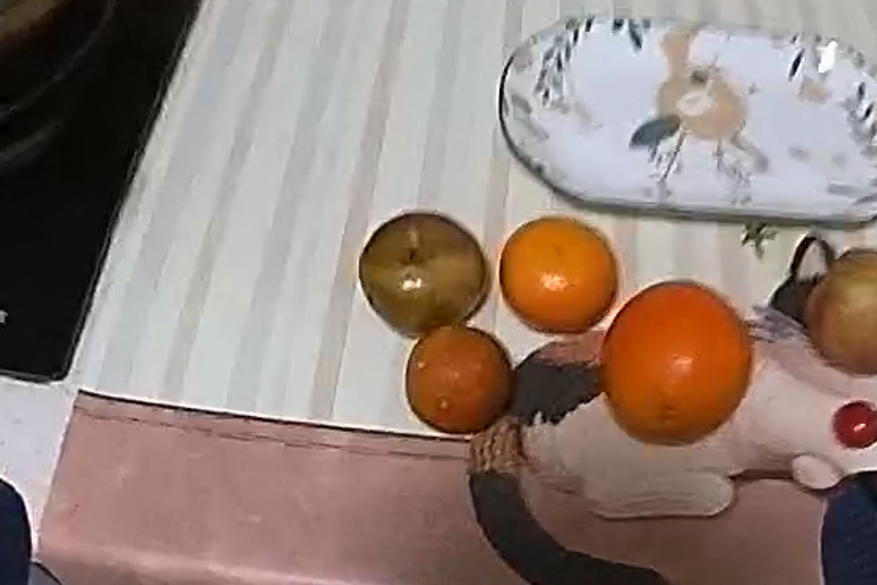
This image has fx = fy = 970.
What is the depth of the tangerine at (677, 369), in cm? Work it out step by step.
Physical size ≈ 8.1 cm
Endpoints: (677, 280), (677, 443)
Size in the image = 443 - 280 = 163 px
Distance = focal length * physical size / size in the image = 970 * 8.1 / 163 = 48.2 cm
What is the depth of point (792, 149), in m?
0.597
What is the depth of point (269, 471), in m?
0.483
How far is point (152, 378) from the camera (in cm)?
51.7
